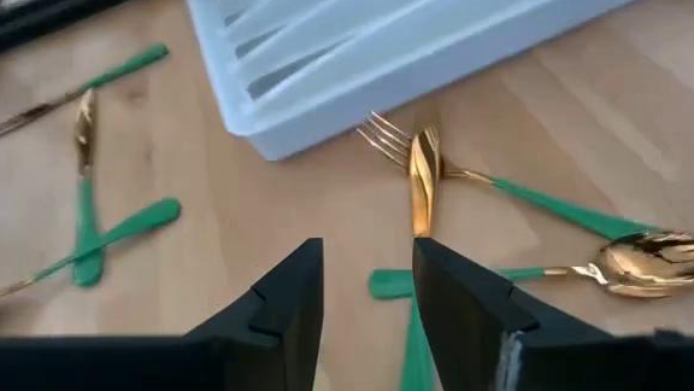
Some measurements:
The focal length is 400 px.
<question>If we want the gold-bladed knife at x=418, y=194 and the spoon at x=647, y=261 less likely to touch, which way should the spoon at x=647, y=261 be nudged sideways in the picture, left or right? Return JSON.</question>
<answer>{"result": "right"}</answer>
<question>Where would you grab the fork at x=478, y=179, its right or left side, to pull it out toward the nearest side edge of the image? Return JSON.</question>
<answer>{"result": "right"}</answer>
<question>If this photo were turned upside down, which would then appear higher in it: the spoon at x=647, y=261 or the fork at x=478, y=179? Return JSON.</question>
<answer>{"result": "the spoon"}</answer>
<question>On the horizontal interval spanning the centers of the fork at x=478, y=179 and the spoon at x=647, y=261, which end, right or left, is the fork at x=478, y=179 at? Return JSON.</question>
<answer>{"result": "left"}</answer>
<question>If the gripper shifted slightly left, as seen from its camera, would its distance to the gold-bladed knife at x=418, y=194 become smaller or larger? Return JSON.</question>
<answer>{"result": "larger"}</answer>
